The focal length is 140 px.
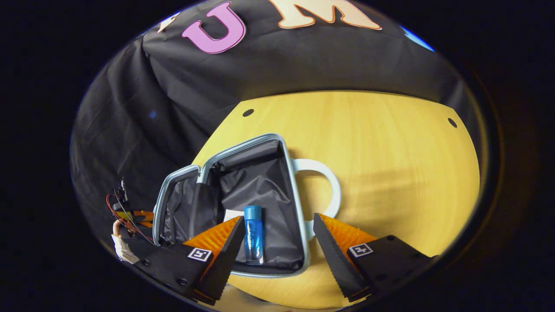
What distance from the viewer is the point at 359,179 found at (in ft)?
0.856

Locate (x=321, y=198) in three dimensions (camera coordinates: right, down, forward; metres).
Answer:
(0.091, 0.088, 0.265)

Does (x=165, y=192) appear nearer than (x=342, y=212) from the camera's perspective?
No

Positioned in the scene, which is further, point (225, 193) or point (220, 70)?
point (220, 70)

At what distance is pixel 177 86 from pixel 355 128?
89.8 centimetres

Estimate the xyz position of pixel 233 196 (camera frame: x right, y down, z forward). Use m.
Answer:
(-0.104, 0.097, 0.312)

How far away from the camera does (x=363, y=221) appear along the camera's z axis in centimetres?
20.8

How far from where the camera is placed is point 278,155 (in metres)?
0.315

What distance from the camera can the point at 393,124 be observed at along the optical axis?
0.295 metres

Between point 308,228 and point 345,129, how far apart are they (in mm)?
303

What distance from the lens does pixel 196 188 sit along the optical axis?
0.275 meters

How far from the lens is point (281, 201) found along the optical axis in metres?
0.258

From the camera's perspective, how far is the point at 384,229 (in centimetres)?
17.6

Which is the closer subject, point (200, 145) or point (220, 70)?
point (220, 70)

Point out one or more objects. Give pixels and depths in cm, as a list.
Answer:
- wooden table [390,151]: 26.3 cm
- blue bottle [252,234]: 22.1 cm
- pale blue suitcase [299,225]: 18.2 cm

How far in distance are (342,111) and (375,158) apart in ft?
0.702

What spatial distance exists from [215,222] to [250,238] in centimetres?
9.8

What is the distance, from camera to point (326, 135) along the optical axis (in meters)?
0.360
